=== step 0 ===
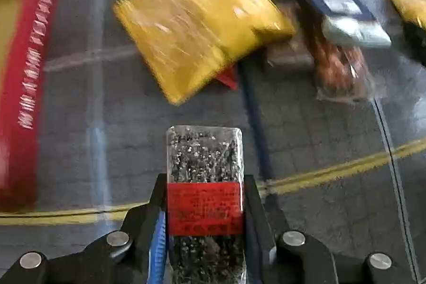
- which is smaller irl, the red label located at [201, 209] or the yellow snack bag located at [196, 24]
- The red label
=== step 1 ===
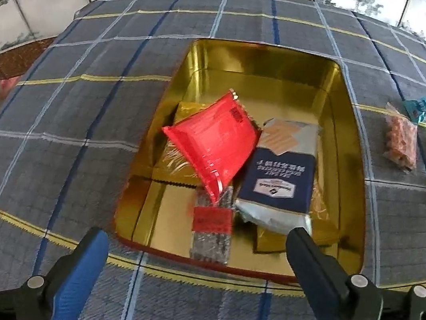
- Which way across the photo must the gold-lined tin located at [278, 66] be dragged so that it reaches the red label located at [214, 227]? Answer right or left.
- Left
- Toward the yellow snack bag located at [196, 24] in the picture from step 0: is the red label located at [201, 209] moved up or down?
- Up
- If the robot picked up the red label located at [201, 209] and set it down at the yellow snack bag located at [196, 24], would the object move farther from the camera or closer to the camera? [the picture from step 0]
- Farther
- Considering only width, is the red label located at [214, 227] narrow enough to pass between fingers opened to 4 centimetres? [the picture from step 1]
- Yes
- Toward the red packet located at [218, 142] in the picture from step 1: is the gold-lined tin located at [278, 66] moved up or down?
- Down
